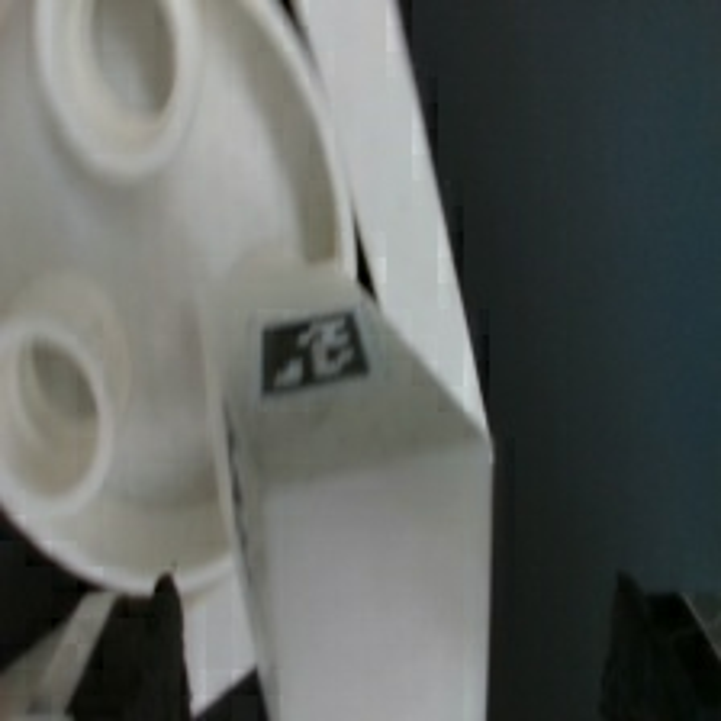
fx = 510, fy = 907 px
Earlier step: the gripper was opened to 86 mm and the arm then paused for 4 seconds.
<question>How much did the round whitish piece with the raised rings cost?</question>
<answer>Can't tell from the photo</answer>
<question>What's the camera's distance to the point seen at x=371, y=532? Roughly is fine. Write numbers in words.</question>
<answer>Three inches</answer>
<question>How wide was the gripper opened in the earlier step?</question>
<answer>It was opened to 86 mm.</answer>
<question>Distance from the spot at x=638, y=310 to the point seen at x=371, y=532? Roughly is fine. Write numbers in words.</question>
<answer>Six inches</answer>
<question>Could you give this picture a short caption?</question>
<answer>A blurry close-up of a white block bearing a black-and-white marker, beside a round off-white piece with raised rings.</answer>
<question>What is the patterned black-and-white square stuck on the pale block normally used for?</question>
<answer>Being recognised and located by a camera</answer>
